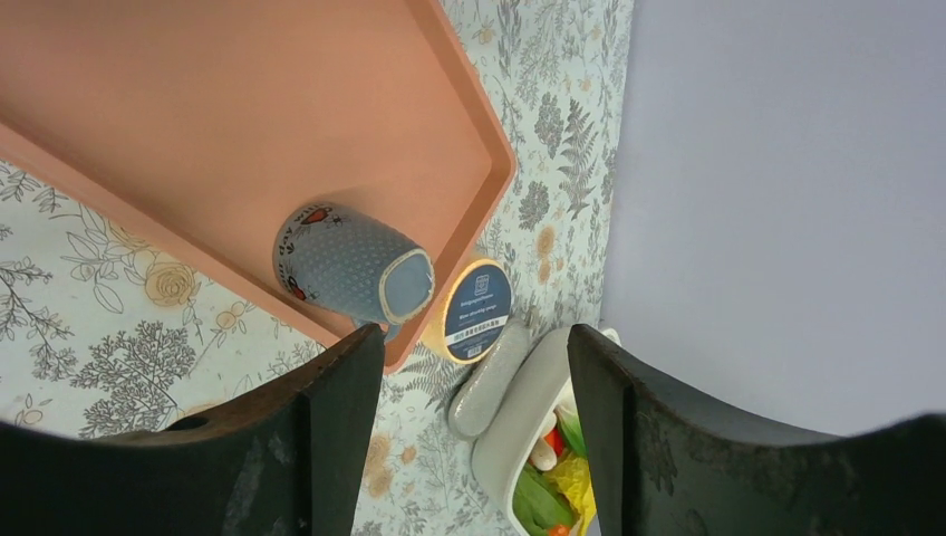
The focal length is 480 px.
The grey mug sits on which side of the fingers, left or right?
Answer:
Left
How far is the grey mug beyond where the jaws currently end, along the gripper axis? Give it in cm.
Answer:
8.9 cm
gripper to the pink tray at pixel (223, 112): go left or go right?
Answer:
Left
fingertips—the tape roll distance? Give it in cm.
Answer:
30.6 cm
By how much should the gripper move forward to bring its tips level with the pink tray? Give it in cm.
Answer:
15.4 cm
